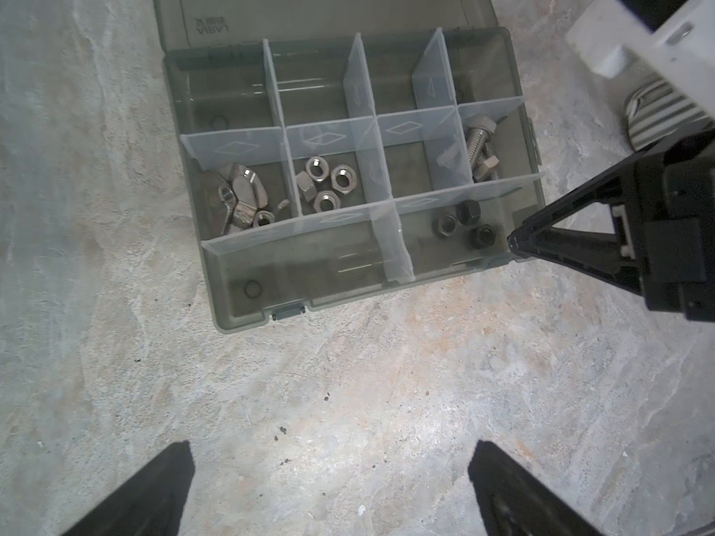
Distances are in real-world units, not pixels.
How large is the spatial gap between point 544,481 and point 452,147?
33.3cm

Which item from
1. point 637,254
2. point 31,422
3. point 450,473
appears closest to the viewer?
point 637,254

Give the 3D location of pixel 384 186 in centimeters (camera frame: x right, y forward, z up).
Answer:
(2.0, 24.6, 6.0)

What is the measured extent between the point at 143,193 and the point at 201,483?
232mm

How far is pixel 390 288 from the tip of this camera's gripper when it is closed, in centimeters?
16.2

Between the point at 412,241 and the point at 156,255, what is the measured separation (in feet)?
0.760

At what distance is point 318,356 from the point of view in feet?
0.882

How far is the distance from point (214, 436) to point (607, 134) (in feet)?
1.725

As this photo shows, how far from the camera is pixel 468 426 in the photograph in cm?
30.4

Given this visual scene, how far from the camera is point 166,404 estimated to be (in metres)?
0.230

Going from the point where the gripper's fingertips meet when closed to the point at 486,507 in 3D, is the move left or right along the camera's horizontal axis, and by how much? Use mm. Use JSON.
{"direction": "right", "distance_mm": 45}

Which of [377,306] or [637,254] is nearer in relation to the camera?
[637,254]

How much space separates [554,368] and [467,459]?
5.31 inches

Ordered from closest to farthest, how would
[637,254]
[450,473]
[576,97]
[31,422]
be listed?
[637,254]
[31,422]
[450,473]
[576,97]

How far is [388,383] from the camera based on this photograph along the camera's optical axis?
285 millimetres

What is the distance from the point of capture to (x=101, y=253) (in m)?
0.228

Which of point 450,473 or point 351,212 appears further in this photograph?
point 450,473

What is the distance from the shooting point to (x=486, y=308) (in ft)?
1.062

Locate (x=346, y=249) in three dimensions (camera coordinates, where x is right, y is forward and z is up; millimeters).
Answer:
(-12, 286, 16)

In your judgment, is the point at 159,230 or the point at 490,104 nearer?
the point at 159,230

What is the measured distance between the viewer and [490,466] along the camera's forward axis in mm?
83

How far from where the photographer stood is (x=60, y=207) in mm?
222

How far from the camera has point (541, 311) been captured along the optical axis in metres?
0.342

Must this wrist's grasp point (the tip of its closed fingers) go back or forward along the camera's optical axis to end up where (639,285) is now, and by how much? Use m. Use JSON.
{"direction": "forward", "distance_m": 0.086}

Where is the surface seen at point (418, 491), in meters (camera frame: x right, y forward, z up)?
(0.058, 0.284, -0.201)

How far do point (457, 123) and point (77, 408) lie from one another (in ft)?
1.219

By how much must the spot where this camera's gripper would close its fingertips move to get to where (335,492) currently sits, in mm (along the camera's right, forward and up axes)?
(-11, 171, -135)
